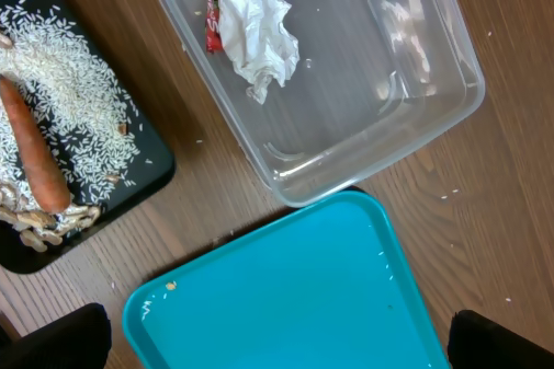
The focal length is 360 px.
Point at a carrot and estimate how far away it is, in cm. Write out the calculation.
Position in the image: (44, 175)
Opposite edges: (5, 77), (59, 212)
Apparent size = sqrt((59 - 5)^2 + (212 - 77)^2) = 145 px
True size: about 12.7 cm
Depth = focal length * true size / apparent size = 360 * 12.7 / 145 = 31.5 cm
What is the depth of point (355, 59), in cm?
35.8
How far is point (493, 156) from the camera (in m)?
0.400
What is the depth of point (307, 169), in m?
0.371
